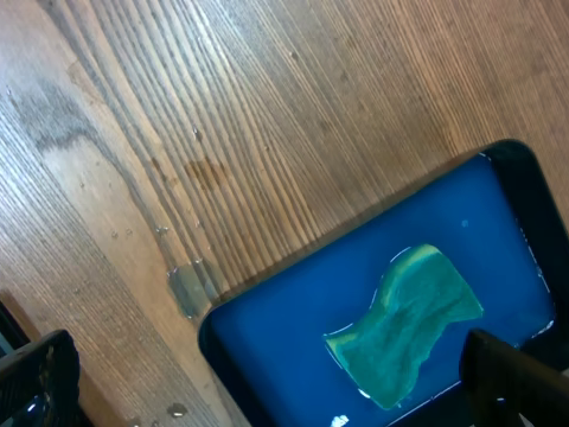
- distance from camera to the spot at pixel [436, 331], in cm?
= 28.8
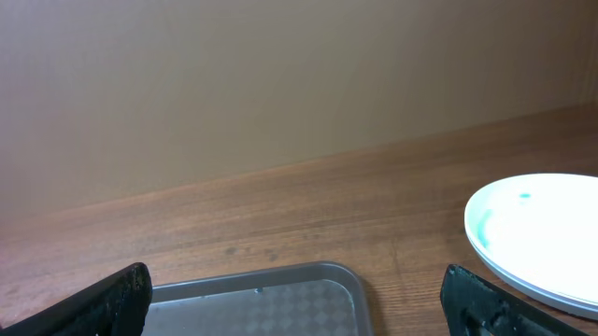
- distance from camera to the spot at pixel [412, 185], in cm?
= 46.0
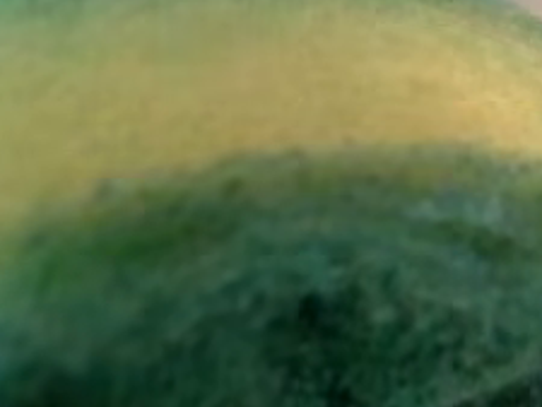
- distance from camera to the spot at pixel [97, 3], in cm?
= 7.3
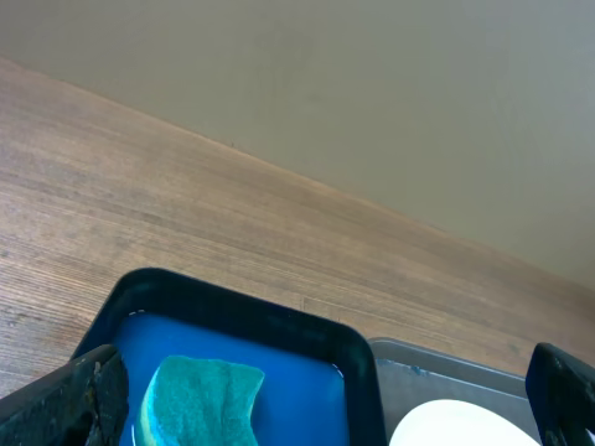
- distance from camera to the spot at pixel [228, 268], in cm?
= 38.2
